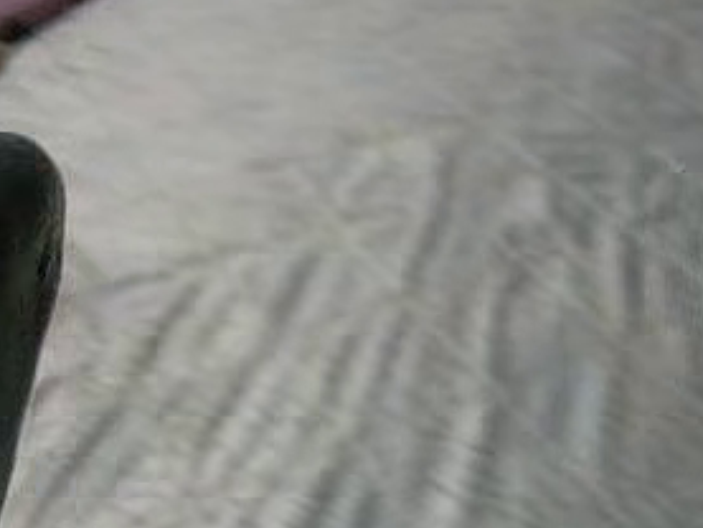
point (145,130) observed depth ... 87.1 cm
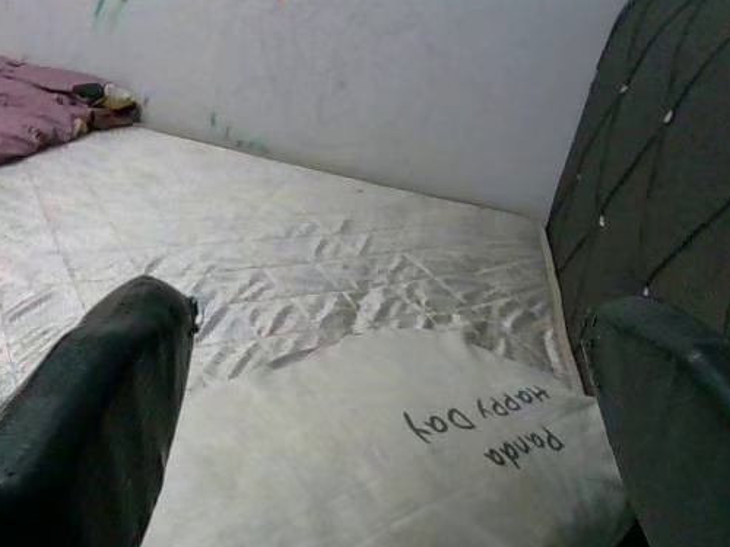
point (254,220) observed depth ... 112.5 cm
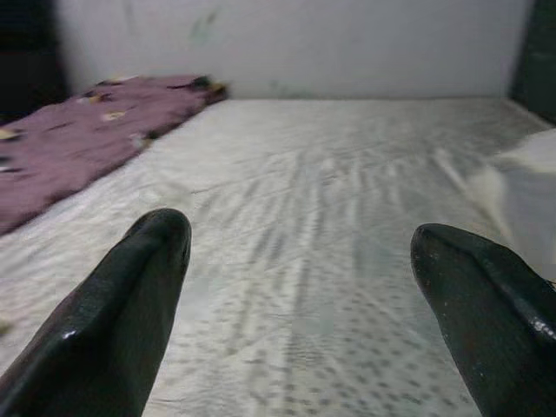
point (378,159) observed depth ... 83.3 cm
